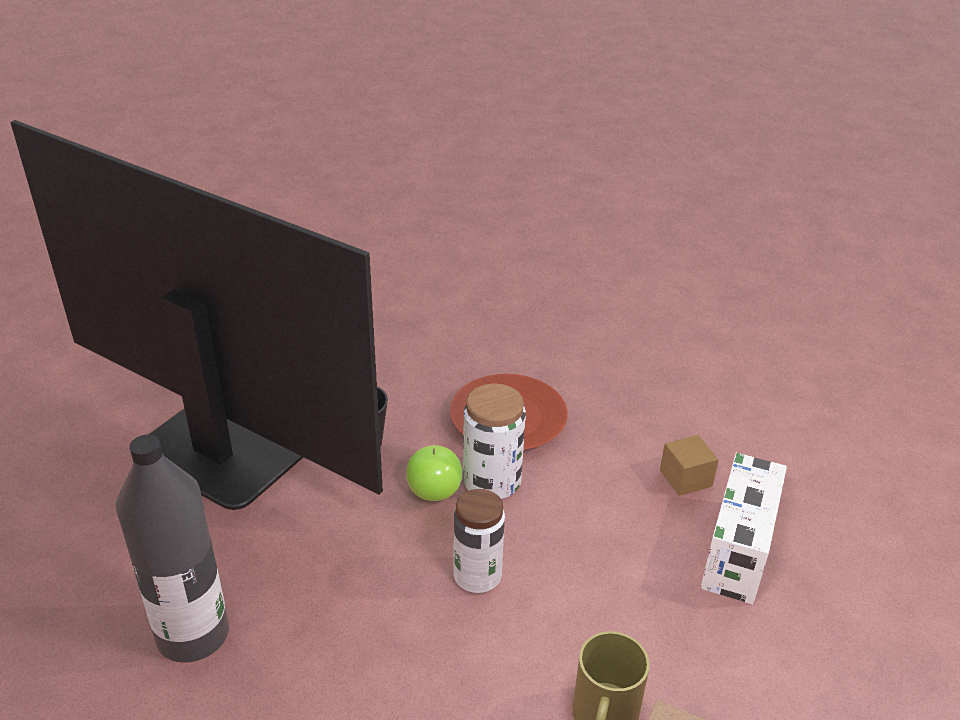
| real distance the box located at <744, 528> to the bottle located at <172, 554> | 0.68 m. |
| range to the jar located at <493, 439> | 1.31 m. |
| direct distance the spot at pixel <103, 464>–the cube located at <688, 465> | 0.84 m. |
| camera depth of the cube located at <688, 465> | 1.37 m. |
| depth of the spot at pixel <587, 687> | 1.06 m. |
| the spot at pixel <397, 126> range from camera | 2.36 m. |
